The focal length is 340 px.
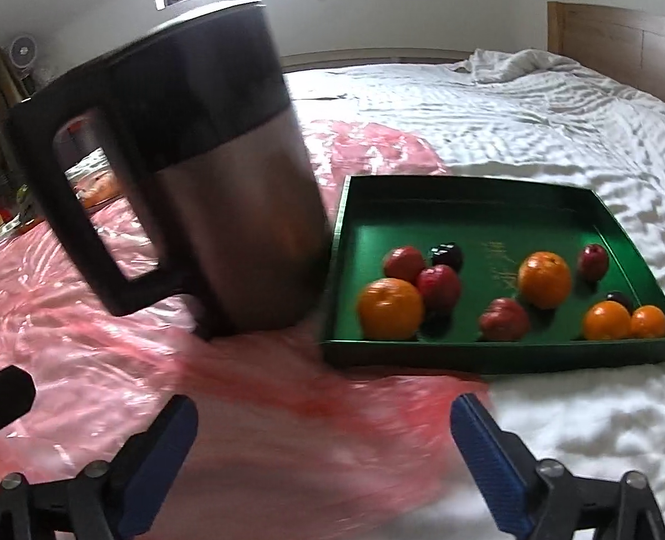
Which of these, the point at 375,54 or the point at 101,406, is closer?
the point at 101,406

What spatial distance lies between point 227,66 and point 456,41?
208.4 centimetres

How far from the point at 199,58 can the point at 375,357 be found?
20.0 cm

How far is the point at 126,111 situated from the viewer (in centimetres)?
14.2

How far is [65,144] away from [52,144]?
240.4cm

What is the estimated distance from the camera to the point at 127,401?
0.19m

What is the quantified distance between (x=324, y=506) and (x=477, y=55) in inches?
59.65

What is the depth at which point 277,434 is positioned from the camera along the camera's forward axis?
0.541 ft

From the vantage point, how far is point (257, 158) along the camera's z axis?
0.19 meters

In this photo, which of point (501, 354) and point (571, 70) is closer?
point (501, 354)

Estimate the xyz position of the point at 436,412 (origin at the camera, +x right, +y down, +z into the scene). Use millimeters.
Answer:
(54, 72, 159)

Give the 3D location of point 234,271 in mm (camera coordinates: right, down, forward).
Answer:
(-66, 1, 226)

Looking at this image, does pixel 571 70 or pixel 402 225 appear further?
pixel 571 70

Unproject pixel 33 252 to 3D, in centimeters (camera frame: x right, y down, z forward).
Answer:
(-47.9, -4.3, 39.0)

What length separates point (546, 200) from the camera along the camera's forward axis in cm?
34.0

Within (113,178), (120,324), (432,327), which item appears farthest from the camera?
(120,324)

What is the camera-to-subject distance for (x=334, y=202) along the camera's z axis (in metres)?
0.36

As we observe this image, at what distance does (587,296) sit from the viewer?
0.788 feet

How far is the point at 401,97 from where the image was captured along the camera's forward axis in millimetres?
747

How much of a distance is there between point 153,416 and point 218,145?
0.17 meters

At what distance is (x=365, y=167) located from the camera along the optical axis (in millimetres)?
417

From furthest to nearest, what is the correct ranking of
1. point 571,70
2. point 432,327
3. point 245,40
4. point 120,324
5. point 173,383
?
point 571,70 → point 120,324 → point 432,327 → point 173,383 → point 245,40

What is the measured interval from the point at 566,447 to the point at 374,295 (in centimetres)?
15.5
